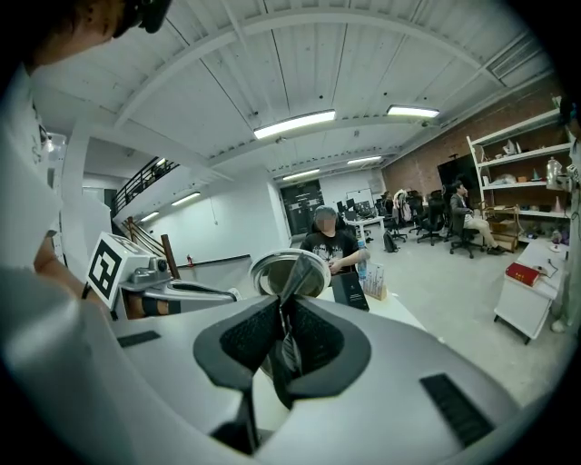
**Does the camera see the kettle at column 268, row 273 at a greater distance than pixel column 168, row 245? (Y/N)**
N.

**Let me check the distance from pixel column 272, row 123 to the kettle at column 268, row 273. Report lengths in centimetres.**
209.6 cm.

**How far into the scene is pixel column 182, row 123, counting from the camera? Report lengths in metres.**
1.407 m.

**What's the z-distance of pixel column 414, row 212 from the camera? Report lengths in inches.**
112.3 in.

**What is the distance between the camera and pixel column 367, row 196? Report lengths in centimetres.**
448.0 cm.

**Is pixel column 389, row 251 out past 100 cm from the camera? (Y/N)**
Y.

